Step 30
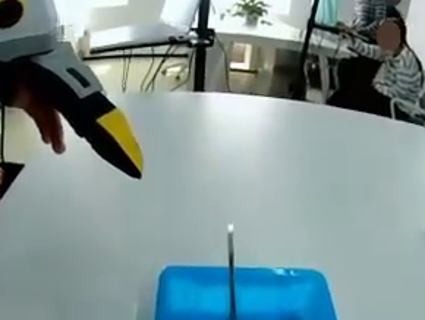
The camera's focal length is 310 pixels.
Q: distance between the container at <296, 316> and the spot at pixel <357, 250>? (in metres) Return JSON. {"value_m": 0.129}
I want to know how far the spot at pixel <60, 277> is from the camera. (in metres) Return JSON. {"value_m": 0.249}
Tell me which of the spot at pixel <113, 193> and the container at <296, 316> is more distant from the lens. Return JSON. {"value": "spot at pixel <113, 193>"}
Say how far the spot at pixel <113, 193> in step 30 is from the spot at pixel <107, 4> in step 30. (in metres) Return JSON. {"value_m": 4.105}
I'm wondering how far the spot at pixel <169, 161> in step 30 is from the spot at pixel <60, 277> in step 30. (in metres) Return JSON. {"value_m": 0.226}
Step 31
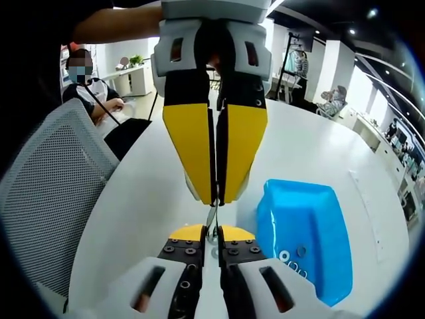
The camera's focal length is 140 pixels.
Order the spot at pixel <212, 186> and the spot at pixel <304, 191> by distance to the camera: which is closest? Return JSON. {"value": "spot at pixel <212, 186>"}
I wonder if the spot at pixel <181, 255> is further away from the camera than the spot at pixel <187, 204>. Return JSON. {"value": false}
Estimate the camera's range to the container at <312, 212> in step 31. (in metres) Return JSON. {"value_m": 0.173}
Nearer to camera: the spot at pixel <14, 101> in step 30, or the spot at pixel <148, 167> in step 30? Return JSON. {"value": "spot at pixel <14, 101> in step 30"}
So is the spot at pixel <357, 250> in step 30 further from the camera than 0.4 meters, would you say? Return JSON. {"value": false}
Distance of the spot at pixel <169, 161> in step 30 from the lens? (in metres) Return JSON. {"value_m": 0.434}
